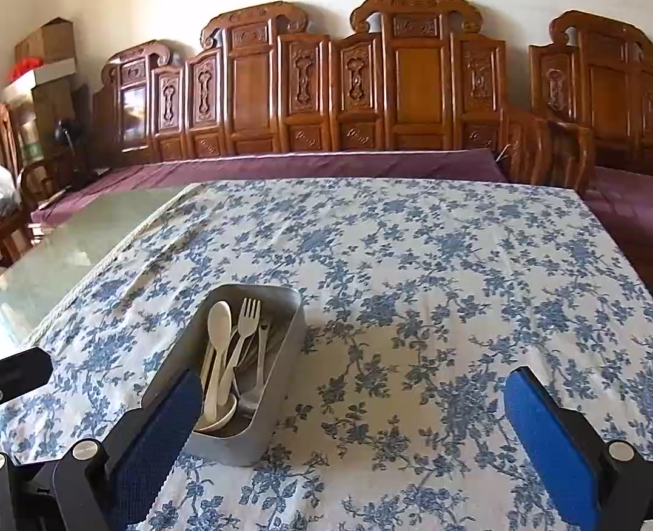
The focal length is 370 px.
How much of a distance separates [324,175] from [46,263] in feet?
2.928

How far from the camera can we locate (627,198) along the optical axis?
0.867 m

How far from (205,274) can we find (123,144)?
164.2 cm

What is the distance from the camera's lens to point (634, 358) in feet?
1.090

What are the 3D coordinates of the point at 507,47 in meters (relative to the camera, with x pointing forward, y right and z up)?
(1.188, 0.709, 0.883)

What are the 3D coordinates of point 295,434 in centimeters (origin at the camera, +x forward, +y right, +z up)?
(33.5, -3.2, -16.3)

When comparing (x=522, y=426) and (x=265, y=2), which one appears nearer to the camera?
(x=522, y=426)

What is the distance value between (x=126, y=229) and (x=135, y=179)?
88.3 cm

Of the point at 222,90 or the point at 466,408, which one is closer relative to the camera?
the point at 466,408

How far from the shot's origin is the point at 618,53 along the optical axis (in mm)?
987

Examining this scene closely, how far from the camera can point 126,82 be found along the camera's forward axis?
163.1 cm

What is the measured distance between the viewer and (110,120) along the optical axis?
1.733 m

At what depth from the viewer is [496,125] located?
127.5 centimetres

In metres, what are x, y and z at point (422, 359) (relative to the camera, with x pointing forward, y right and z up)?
(0.397, 0.106, -0.105)

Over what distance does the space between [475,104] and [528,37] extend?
0.396 meters

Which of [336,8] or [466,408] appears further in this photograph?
[336,8]

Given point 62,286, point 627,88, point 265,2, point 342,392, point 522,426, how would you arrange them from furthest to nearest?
1. point 265,2
2. point 627,88
3. point 62,286
4. point 342,392
5. point 522,426

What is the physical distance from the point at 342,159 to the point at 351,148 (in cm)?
14.4

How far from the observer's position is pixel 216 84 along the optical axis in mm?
1520

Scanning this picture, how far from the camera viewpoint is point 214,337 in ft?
1.364

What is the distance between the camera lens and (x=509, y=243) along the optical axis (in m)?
0.575

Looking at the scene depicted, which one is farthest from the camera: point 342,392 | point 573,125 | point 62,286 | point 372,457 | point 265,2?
point 265,2

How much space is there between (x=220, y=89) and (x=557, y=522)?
1.792 metres
